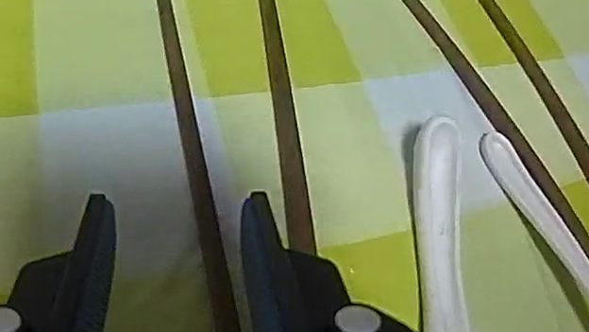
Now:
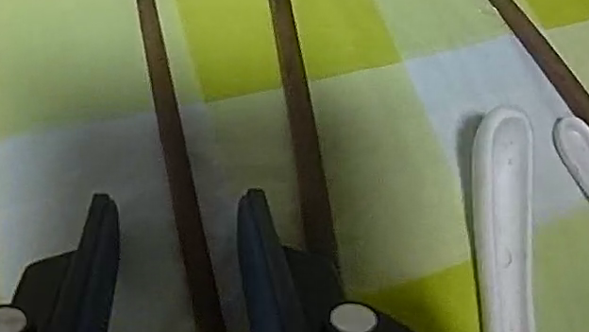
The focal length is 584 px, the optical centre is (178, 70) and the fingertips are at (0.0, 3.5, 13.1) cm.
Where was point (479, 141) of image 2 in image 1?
[420, 142]
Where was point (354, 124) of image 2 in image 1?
[324, 122]
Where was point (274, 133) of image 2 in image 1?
[263, 123]
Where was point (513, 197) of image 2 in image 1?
[445, 185]
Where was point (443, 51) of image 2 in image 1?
[394, 75]
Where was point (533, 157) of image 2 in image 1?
[462, 157]
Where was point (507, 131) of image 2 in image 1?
[441, 134]
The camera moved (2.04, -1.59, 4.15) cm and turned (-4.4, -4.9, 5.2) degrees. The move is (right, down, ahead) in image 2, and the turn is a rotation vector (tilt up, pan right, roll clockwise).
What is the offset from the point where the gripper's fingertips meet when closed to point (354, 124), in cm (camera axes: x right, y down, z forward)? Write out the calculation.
Match in image 1: (324, 122)
Lens distortion: small
Corrected for the turn = (324, 122) rotated by (4.4, 4.9, -5.2) degrees = (380, 62)
Parallax in y = 62 - 124 = -62 px
Pixels from centre = 62 - 70 = -8 px
Depth = (focal length · move down - pixels from centre · move ahead) / parallax = (584 · (-1.59) - (-8) · 4.15) / (-62) = (-928.56 - (-33.2)) / (-62) = -895.36 / (-62) = 14.4 cm
Right of the camera = (x - centre x) · depth / focal length = (354 - 178) · 14.4 / 584 = 4.3 cm
Down from the camera = (y - centre y) · depth / focal length = (124 - 70) · 14.4 / 584 = 1.3 cm
From the fingertips = (right, down, depth) - fingertips = (4.3, 1.3, 14.4) - (0.0, 3.5, 13.1) = (4.3, -2.2, 1.3) cm
Between the fingers? no
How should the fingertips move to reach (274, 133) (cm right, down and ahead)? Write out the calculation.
Match in image 1: (263, 123)
Lens distortion: small
Corrected for the turn = (263, 123) rotated by (4.4, 4.9, -5.2) degrees = (317, 68)
Parallax in y = 68 - 133 = -65 px
Pixels from centre = 68 - 70 = -2 px
Depth = (focal length · move down - pixels from centre · move ahead) / parallax = (584 · (-1.59) - (-2) · 4.15) / (-65) = (-928.56 - (-8.3)) / (-65) = -920.26 / (-65) = 14.2 cm
Right of the camera = (x - centre x) · depth / focal length = (274 - 178) · 14.2 / 584 = 2.3 cm
Down from the camera = (y - centre y) · depth / focal length = (133 - 70) · 14.2 / 584 = 1.5 cm
From the fingertips = (right, down, depth) - fingertips = (2.3, 1.5, 14.2) - (0.0, 3.5, 13.1) = (2.3, -2.0, 1.1) cm
Between the fingers? no
